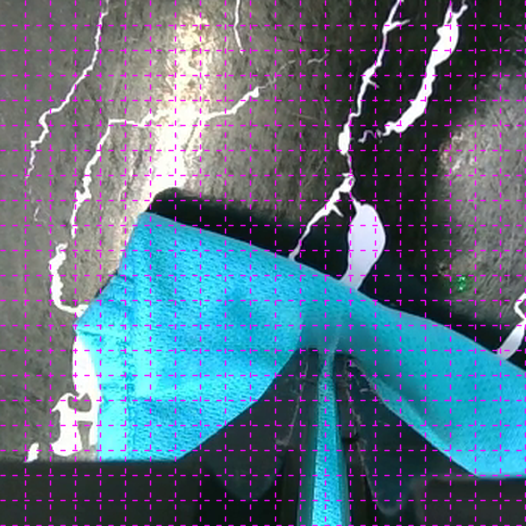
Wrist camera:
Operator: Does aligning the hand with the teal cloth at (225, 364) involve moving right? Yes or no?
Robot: no
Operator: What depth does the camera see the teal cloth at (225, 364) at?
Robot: 0.143 m
